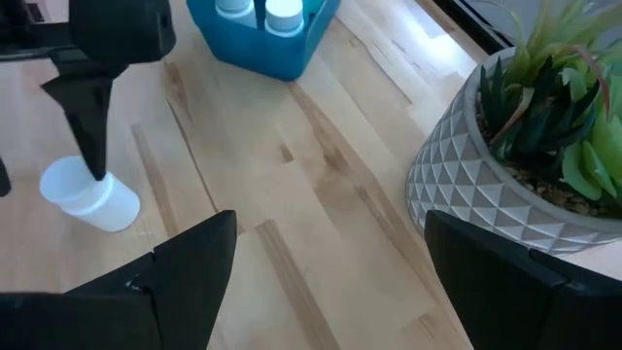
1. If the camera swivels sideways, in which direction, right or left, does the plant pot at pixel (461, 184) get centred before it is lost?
right
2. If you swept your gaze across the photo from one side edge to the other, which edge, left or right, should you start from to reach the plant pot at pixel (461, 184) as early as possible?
right
